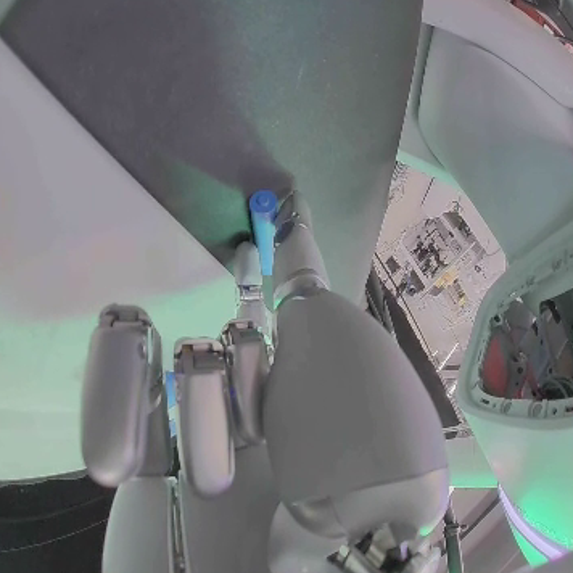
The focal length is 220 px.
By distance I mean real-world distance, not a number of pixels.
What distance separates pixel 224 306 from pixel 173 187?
91 mm

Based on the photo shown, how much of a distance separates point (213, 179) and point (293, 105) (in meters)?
0.043

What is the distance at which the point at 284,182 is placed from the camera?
4.43 inches

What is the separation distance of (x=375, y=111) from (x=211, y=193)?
100 mm

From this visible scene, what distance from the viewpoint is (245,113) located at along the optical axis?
75 mm

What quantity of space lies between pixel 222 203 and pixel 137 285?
5.4 cm

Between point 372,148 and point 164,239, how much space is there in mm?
132

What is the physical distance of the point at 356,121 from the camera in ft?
0.350

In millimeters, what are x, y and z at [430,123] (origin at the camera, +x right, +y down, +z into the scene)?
(158, -150, 188)

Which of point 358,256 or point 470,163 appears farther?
point 358,256

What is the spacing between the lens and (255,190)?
105 mm

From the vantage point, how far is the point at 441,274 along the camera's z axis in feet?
7.900

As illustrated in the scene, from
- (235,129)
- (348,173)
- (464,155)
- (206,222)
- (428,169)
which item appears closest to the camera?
(235,129)

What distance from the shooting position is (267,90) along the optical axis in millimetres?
73

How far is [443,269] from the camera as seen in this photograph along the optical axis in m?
2.410

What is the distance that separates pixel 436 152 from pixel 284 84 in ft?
0.713

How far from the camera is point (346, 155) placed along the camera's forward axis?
0.123m

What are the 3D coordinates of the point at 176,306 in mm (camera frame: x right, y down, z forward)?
(-68, 9, 124)

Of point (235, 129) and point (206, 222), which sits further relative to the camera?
point (206, 222)

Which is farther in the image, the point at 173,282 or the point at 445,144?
the point at 445,144

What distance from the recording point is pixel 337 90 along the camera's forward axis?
87 mm

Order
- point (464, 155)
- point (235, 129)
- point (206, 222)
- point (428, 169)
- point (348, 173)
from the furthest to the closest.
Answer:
point (428, 169) → point (464, 155) → point (348, 173) → point (206, 222) → point (235, 129)

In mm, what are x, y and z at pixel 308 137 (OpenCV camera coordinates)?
(10, -60, 99)
